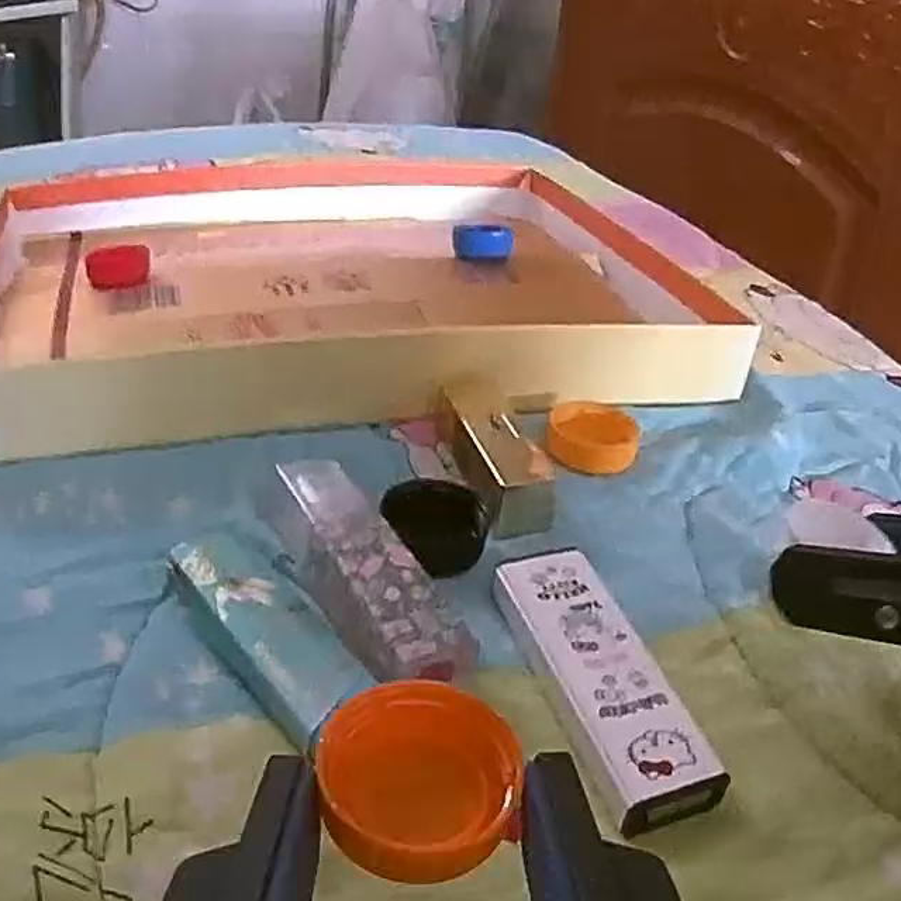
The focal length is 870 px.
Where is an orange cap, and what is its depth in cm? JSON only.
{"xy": [420, 769], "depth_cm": 12.0}
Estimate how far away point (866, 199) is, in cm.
66.2
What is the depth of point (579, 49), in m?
1.040
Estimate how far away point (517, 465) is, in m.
0.243
